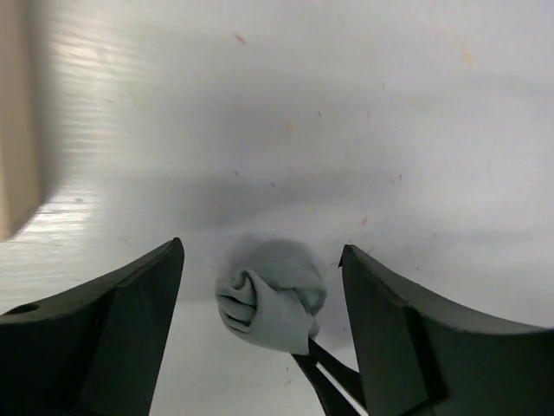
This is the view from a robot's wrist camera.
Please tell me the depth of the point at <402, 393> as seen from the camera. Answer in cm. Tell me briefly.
The camera is 8.0 centimeters from the point at <402, 393>.
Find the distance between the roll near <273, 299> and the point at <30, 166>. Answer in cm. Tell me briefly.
Approximately 14.2 centimeters.
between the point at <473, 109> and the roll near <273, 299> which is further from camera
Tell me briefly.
The point at <473, 109> is further away.
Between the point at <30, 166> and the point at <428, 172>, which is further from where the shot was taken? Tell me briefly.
The point at <428, 172> is more distant.
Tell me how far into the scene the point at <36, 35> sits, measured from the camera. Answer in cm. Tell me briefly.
Approximately 15.5 centimeters.
